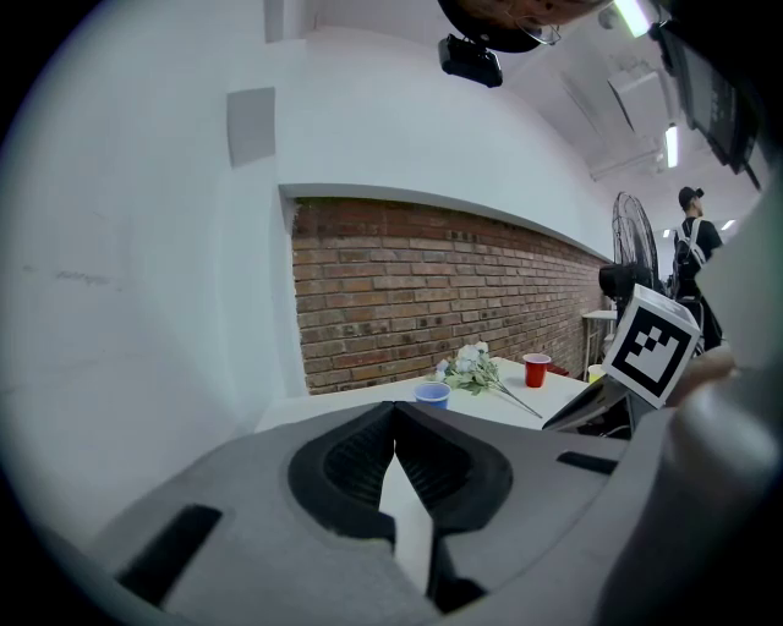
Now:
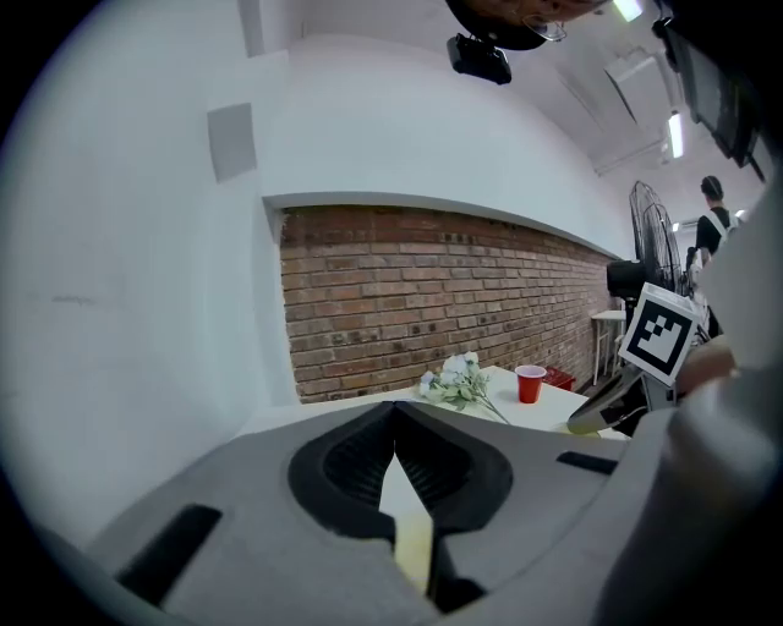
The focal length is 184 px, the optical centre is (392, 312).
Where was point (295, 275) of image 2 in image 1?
[307, 266]
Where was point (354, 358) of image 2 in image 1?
[364, 350]
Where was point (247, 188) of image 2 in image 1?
[264, 176]
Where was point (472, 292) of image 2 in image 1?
[475, 288]
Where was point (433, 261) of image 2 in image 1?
[440, 257]
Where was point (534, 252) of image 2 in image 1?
[531, 252]
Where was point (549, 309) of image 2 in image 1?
[544, 307]
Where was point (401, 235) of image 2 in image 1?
[411, 230]
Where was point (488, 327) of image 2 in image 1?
[489, 321]
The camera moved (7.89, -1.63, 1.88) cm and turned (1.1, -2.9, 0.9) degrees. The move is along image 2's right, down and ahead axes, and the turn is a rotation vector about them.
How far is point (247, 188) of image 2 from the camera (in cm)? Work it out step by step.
Match in image 1: (264, 176)
Lens distortion: too large to triangulate
Depth by eye ≈ 41.7 cm
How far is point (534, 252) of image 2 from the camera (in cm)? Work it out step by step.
Match in image 1: (531, 252)
Lens distortion: too large to triangulate
Depth by eye ≈ 101.4 cm
